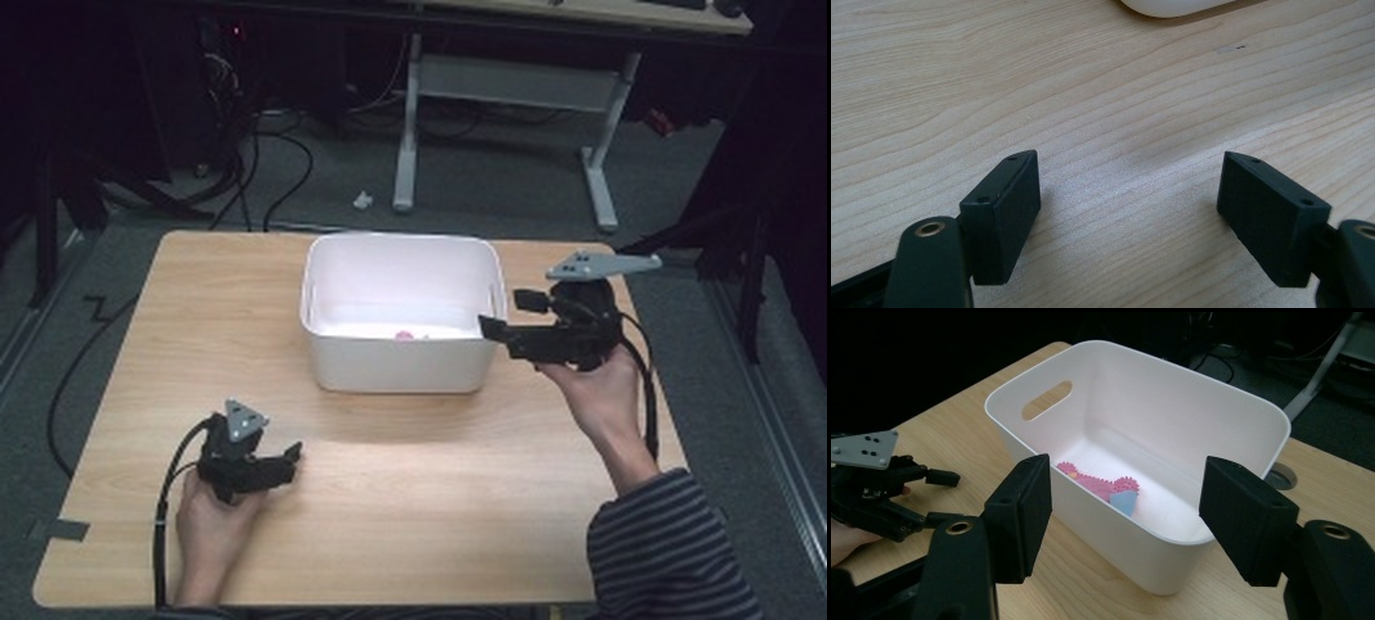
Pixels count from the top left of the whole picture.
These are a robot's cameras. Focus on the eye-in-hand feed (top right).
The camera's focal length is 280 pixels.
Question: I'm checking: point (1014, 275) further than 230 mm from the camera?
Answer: No

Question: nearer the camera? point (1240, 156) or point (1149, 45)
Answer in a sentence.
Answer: That's point (1240, 156).

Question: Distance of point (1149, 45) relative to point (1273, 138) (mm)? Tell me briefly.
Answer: Just about 76 mm.

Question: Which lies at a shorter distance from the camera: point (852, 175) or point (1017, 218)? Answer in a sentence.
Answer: Pretty sure it's point (1017, 218).

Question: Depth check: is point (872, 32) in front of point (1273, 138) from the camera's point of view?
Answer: No

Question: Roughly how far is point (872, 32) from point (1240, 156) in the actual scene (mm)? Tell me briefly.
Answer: About 195 mm, straight-line.

